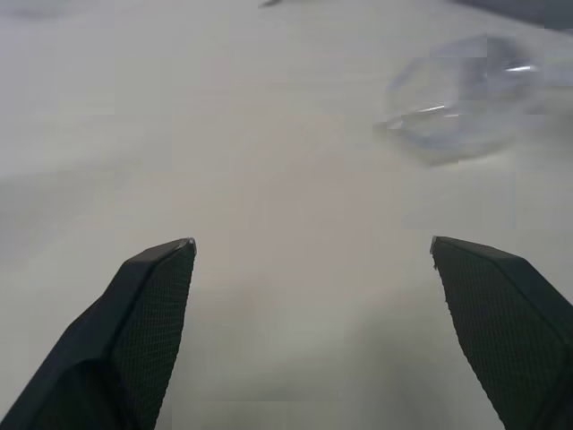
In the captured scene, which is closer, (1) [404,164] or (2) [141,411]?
(2) [141,411]

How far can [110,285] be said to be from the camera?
0.068 m

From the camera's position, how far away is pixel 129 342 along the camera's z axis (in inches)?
2.44

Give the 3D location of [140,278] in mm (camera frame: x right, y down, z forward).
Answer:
(-29, 12, 70)

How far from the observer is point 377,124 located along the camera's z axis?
0.839 ft

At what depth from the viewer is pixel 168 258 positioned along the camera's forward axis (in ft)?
0.268

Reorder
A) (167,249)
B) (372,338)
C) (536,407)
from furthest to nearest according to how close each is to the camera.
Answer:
(372,338) > (167,249) > (536,407)

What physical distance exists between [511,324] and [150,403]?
72mm

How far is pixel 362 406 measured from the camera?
0.106 metres

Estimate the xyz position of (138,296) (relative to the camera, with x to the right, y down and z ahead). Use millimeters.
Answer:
(-27, 15, 66)

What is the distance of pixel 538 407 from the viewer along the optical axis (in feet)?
0.199

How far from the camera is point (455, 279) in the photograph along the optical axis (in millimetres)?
90

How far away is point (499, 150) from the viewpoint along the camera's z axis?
0.242 m

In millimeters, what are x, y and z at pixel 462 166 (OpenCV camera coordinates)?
(113, -32, 225)

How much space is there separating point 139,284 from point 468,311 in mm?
74

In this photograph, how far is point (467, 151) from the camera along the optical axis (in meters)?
0.237

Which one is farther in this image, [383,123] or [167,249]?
[383,123]

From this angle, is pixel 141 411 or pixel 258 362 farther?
pixel 258 362

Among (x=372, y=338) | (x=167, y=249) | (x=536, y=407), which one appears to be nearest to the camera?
(x=536, y=407)

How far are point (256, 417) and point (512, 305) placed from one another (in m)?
0.069

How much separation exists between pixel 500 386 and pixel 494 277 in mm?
22

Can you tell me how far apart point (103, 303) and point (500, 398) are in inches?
3.13
